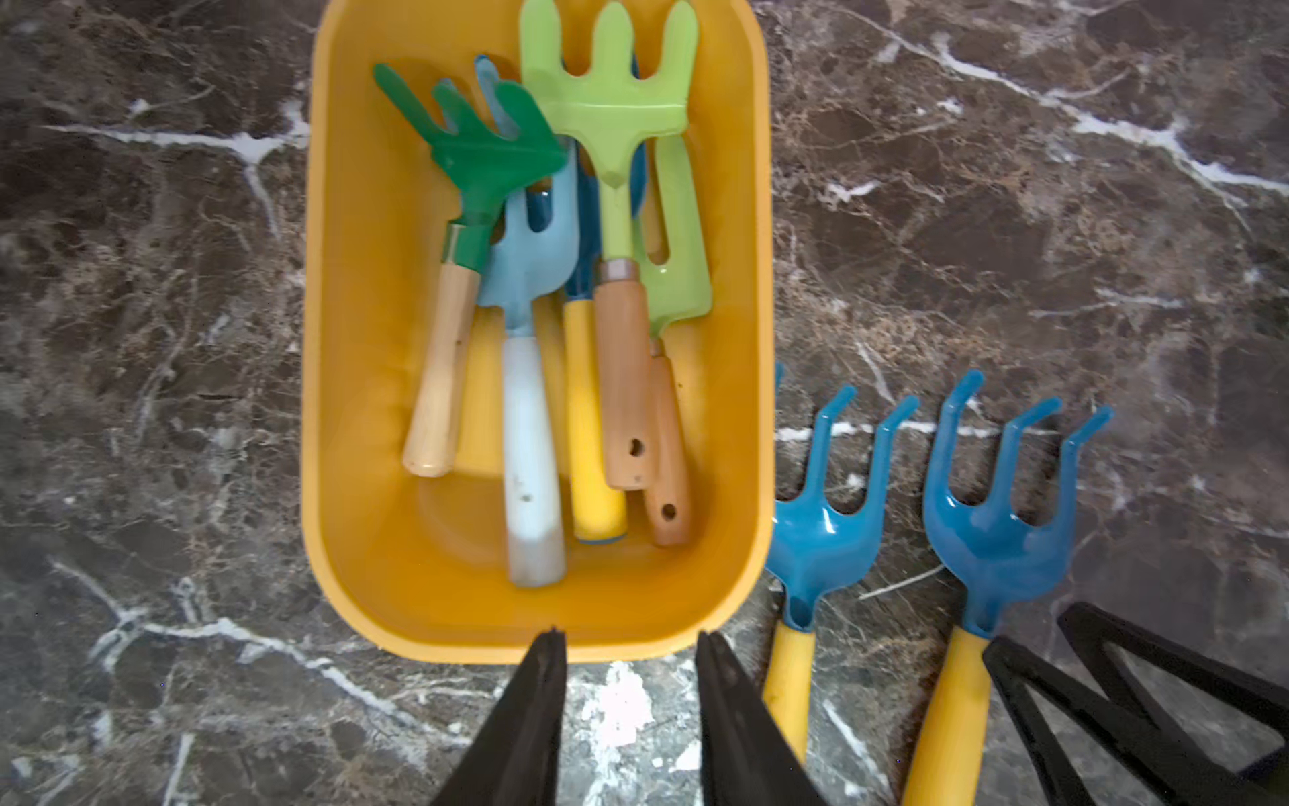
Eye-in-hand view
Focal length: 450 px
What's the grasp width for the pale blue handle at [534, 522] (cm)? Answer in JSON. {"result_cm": 2.2}
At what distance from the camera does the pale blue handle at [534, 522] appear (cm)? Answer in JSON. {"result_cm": 19.4}
